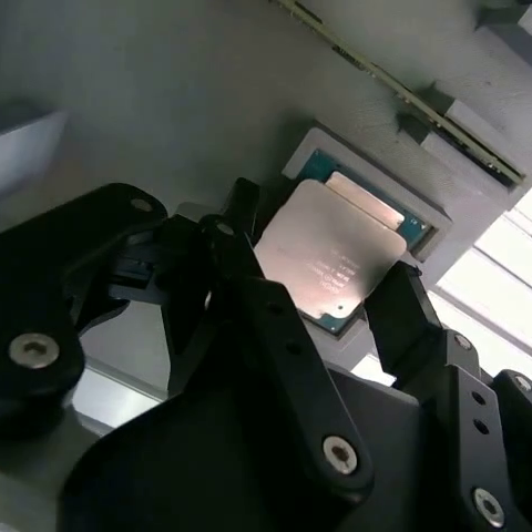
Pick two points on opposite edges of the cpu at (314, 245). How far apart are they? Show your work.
Physical span ≈ 4.3 cm
Edge pixels: (275, 214), (371, 290)
Span in the image = √((371 - 275)² + (290 - 214)²) = 122 px
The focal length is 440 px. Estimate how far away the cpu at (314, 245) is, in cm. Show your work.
Depth = focal length × physical span / span in the image = 440 × 4.3 / 122 = 15.5 cm
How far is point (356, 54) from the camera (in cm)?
12.0
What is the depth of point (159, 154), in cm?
14.6
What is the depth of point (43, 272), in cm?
7.3
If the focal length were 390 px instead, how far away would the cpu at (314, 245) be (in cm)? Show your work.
Depth = focal length × physical span / span in the image = 390 × 4.3 / 122 = 13.7 cm
